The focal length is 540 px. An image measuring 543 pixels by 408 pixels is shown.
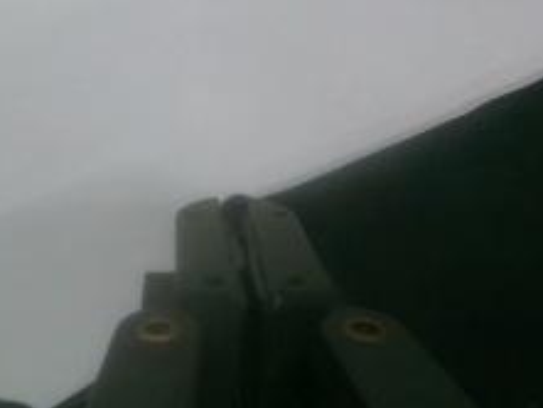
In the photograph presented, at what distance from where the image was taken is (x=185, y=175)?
0.171m

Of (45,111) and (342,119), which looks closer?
(45,111)

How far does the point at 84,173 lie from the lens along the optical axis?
157 millimetres

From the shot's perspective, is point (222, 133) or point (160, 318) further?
point (222, 133)

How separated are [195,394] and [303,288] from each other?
1.08 inches

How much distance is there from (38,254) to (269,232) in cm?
7.5

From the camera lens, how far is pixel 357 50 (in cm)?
24.0

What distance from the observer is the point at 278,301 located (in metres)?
0.079

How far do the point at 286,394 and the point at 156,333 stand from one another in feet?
0.079

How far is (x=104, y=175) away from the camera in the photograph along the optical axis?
6.27 inches

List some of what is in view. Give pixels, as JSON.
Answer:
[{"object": "cloth", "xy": [519, 222]}]

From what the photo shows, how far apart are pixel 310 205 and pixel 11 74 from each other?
0.107 m

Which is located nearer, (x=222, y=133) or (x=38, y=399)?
(x=38, y=399)

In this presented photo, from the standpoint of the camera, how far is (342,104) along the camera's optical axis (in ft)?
0.717

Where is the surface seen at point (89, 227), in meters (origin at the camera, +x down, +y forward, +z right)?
(0.007, 0.149, -0.053)

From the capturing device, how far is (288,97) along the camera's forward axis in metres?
0.208

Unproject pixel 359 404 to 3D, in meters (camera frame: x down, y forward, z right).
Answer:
(0.022, 0.061, 0.010)

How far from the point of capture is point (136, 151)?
16.8 cm
